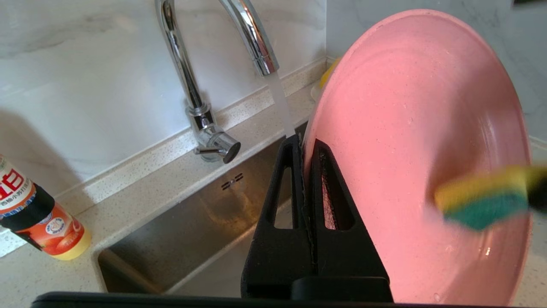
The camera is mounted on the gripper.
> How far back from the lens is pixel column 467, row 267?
Roughly 20.2 cm
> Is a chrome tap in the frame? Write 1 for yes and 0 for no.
1
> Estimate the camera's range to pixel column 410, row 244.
Roughly 18.8 cm
